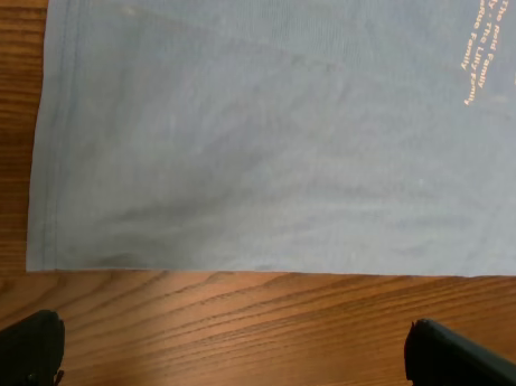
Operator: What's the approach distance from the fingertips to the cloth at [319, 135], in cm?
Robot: About 15.5cm, forward only.
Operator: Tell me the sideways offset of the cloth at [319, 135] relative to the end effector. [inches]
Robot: About 2.1in right, I think.
